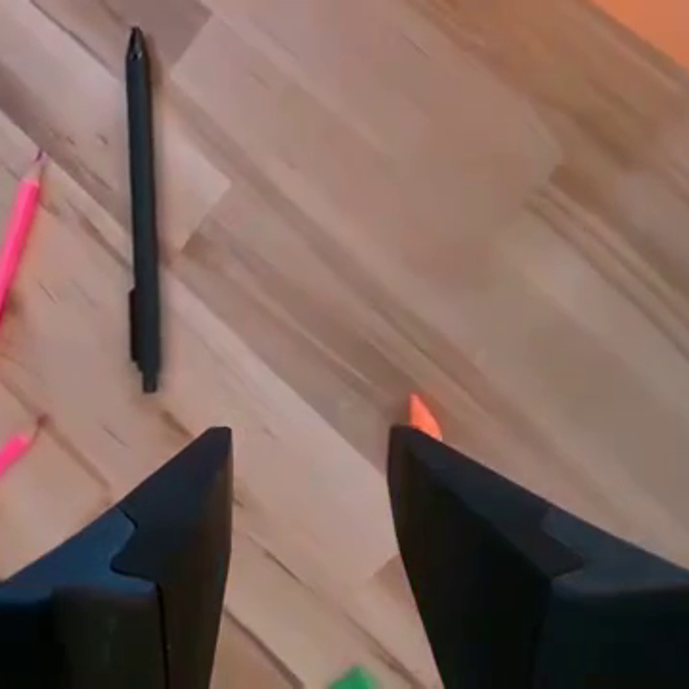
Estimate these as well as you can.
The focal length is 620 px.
planar end effector move to the black pen located at (140, 211) (mm; count left and down as positive): (60, -18)
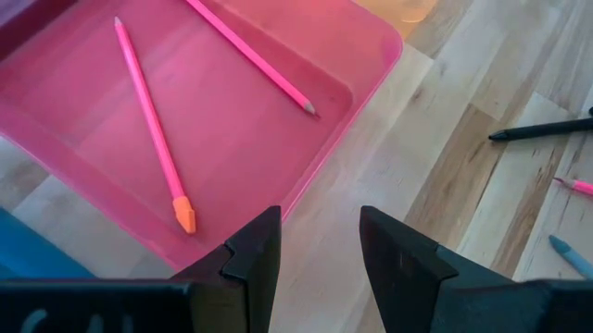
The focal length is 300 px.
planar end effector move to the pink bin located at (213, 120) (mm; use signs: + is left and down): (76, -12)
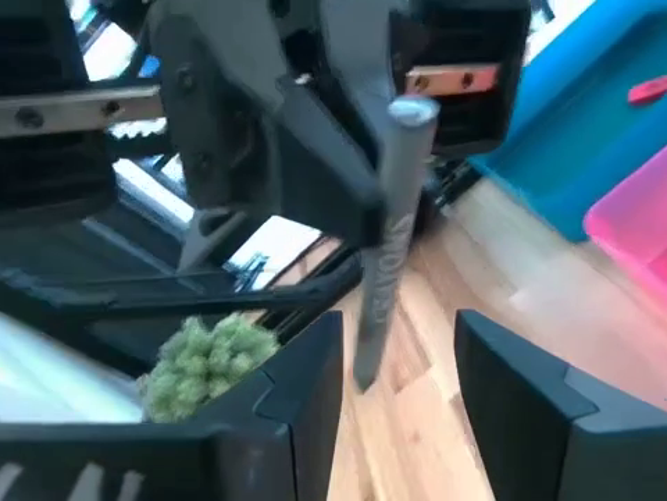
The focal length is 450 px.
planar end effector move to the grey crayon located at (386, 238) (mm; use signs: + is left and down): (5, -25)
